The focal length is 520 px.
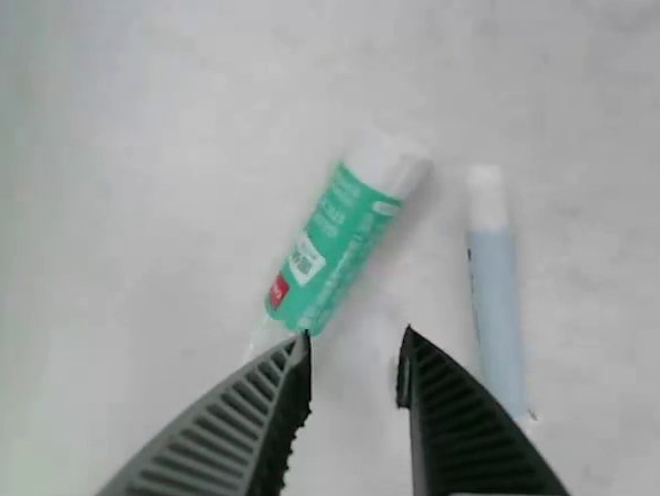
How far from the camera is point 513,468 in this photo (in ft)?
0.295

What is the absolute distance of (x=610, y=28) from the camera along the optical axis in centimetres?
11.9

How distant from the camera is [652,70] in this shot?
0.120 m

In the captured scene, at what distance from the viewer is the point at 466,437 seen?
97mm

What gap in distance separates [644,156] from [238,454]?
11.6cm

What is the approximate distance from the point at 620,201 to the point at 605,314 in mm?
32

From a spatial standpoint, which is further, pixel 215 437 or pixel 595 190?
pixel 595 190

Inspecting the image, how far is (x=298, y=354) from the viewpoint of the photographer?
122mm

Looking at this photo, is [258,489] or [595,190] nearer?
[258,489]

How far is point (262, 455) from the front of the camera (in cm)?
9.4

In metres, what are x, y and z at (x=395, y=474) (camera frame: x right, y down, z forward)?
(0.022, 0.075, 0.172)

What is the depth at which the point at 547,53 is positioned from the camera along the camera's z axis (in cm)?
12.2

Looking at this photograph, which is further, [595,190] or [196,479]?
[595,190]

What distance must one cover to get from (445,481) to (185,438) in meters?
0.047

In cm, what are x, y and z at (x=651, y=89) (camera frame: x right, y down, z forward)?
(7.5, -3.7, 12.2)

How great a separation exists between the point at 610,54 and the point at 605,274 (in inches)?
2.20

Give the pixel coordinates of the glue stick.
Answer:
(338, 250)

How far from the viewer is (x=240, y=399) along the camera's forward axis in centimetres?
10.6
